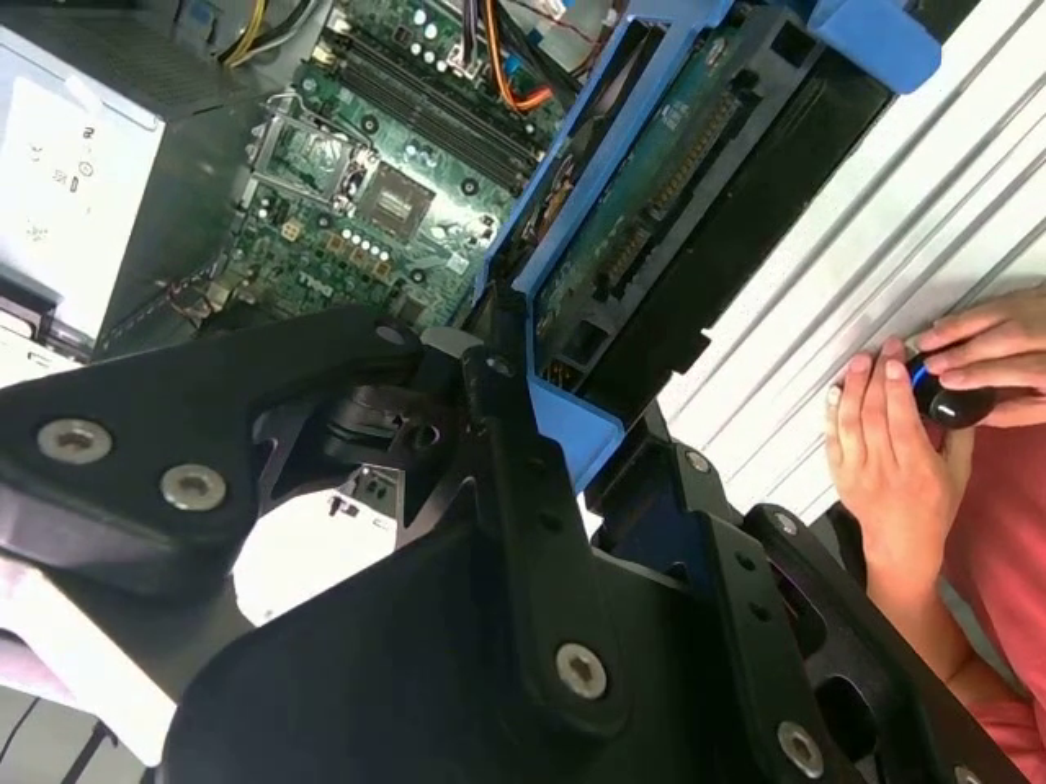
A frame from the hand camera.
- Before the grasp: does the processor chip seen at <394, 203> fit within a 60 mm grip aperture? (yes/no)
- yes
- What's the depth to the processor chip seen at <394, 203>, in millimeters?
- 445 mm
